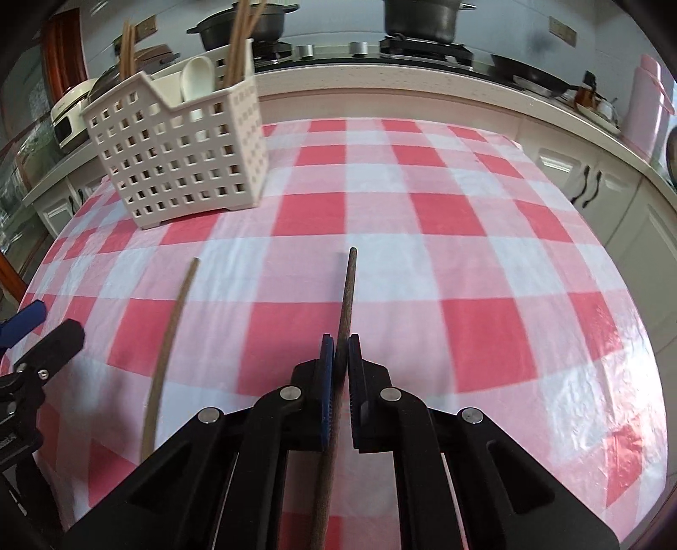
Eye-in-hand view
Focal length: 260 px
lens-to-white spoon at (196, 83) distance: 6.4 in.
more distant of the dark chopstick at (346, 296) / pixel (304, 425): The dark chopstick at (346, 296).
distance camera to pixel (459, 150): 11.4 in.
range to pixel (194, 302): 6.1 in.
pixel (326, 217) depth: 8.0 in.
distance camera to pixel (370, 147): 11.3 in.
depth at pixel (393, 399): 3.0 in.
